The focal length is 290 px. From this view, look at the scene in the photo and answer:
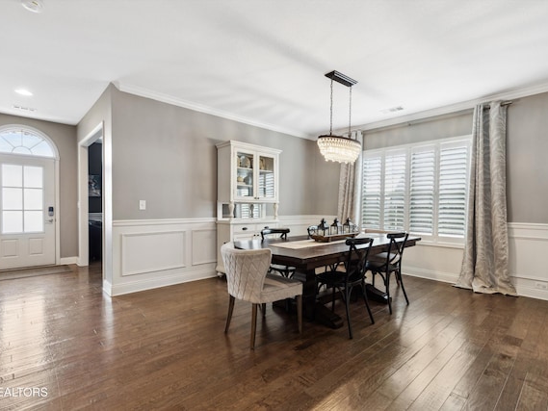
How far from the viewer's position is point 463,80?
139 inches

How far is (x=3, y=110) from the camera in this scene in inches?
178

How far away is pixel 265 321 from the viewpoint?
9.44ft

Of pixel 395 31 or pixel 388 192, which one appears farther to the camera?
pixel 388 192

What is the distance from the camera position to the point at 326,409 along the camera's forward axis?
1.65m

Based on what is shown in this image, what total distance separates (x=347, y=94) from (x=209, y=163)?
2.30 meters

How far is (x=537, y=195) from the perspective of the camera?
374 cm

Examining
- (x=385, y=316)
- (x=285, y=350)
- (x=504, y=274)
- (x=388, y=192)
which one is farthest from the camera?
(x=388, y=192)

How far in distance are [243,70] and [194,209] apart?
215 centimetres

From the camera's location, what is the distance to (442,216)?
4527 mm

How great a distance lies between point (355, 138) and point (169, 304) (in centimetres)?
430

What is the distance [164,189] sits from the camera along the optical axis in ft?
13.3

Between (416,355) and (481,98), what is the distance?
372 cm

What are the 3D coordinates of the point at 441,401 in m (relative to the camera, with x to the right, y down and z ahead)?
(1.01, 1.19, 1.74)

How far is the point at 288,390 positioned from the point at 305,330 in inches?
35.7

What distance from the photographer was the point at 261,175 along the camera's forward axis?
491 centimetres

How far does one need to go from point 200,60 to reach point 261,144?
2408 millimetres

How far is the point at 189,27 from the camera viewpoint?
8.10 feet

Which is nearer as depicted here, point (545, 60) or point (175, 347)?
point (175, 347)

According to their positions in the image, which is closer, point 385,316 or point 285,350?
point 285,350

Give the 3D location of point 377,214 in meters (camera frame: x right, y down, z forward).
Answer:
(1.89, 0.16, 5.27)

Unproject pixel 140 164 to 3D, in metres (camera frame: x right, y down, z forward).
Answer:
(-1.81, -0.56, 3.82)

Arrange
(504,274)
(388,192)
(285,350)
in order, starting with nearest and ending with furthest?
1. (285,350)
2. (504,274)
3. (388,192)
